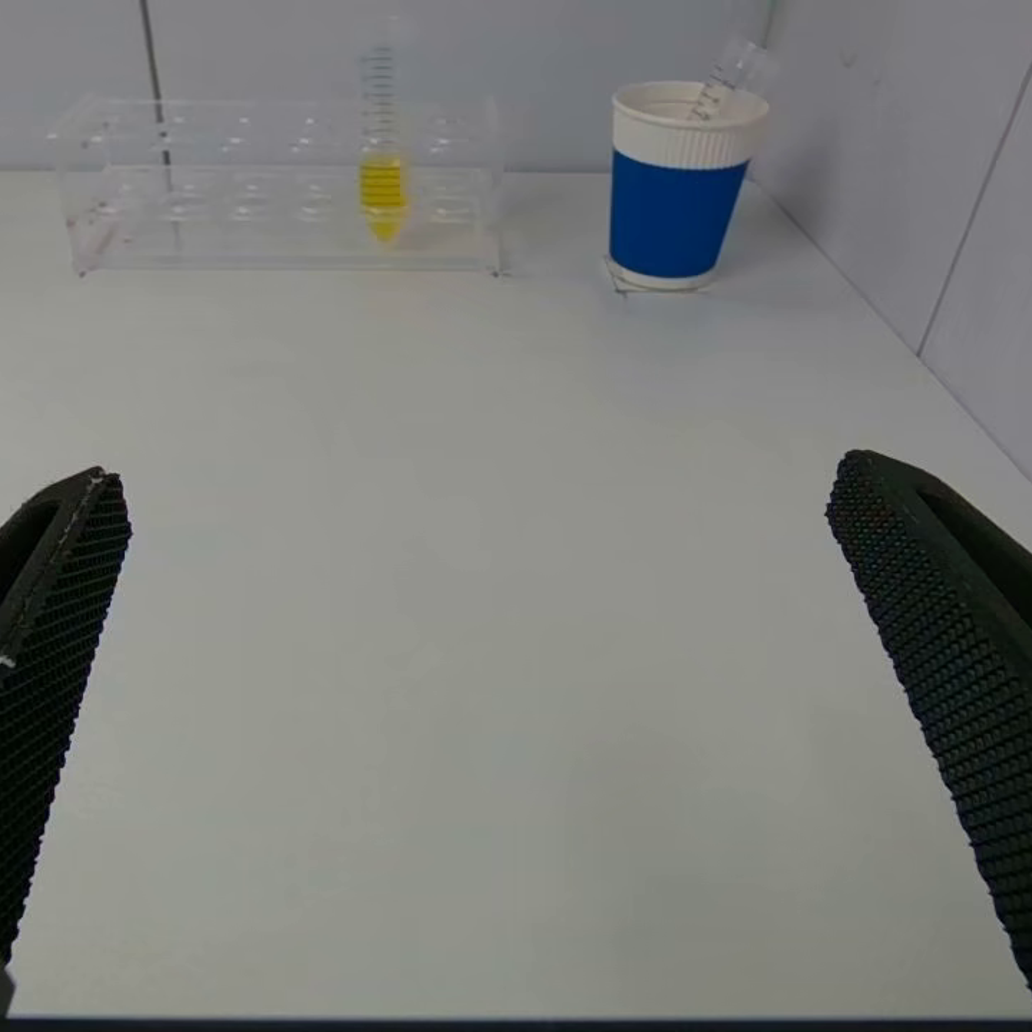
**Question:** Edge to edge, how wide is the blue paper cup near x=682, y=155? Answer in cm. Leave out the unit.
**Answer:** 6.2

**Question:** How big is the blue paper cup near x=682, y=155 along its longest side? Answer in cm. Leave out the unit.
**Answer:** 10.8

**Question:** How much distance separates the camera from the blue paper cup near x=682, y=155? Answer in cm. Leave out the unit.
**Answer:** 45.3

